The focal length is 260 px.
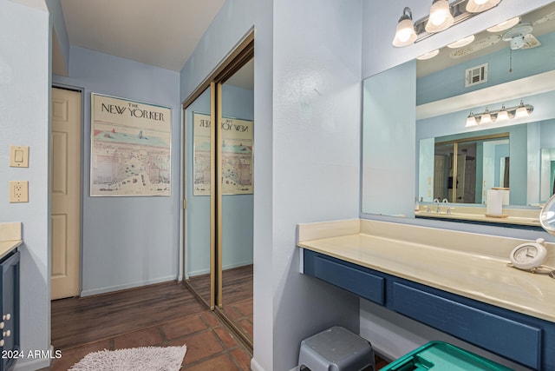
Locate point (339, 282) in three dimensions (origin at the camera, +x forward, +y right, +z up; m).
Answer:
(1.35, 0.32, -0.50)

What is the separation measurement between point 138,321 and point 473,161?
2.84 m

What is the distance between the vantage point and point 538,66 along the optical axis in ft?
3.92

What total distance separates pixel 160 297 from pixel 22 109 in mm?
2105

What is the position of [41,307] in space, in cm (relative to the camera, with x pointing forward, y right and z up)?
(170, -155, -79)

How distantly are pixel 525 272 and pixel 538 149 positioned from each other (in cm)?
58

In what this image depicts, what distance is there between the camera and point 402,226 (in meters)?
1.67

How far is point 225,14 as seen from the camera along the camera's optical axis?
211 cm

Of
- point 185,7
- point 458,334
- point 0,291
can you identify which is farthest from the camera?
point 185,7

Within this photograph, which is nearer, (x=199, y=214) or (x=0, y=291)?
(x=0, y=291)

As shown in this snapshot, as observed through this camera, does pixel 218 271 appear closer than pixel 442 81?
No

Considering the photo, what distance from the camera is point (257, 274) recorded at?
1.69m

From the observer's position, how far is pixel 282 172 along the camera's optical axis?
5.10 feet

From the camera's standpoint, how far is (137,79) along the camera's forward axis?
3096 millimetres

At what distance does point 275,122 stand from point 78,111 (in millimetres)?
2520

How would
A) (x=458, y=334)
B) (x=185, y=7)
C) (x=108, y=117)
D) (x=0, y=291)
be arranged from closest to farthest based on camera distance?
(x=458, y=334) → (x=0, y=291) → (x=185, y=7) → (x=108, y=117)

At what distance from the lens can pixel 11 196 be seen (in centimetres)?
163

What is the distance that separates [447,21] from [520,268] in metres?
1.23

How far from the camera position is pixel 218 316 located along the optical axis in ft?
7.93

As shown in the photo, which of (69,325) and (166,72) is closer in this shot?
(69,325)

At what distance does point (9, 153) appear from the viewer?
1.63 metres

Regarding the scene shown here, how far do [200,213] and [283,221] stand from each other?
5.28ft

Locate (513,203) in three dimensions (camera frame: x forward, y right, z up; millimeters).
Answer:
(1274, 1156, -89)
